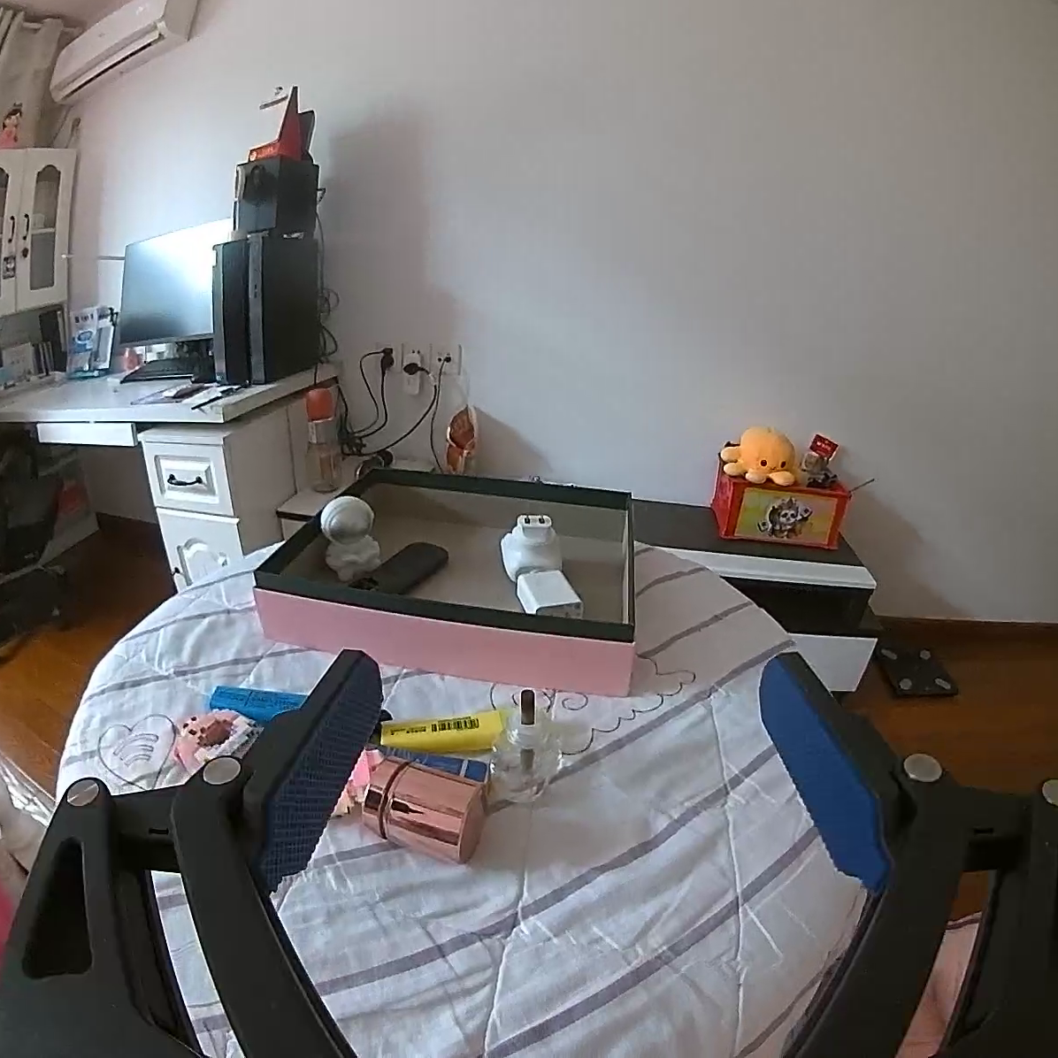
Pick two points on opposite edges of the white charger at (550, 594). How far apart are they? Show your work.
Physical span: about 4.8 cm
Edges: (517, 594), (577, 594)
Apparent span = 577 - 517 = 60 px
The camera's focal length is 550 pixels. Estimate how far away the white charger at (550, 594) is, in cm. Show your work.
Distance = focal length * physical span / apparent span = 550 * 4.8 / 60 = 44.0 cm
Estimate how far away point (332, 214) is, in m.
1.290
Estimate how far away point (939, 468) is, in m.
1.399
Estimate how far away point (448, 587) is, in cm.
46.2
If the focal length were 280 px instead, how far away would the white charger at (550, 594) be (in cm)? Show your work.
Distance = focal length * physical span / apparent span = 280 * 4.8 / 60 = 22.4 cm
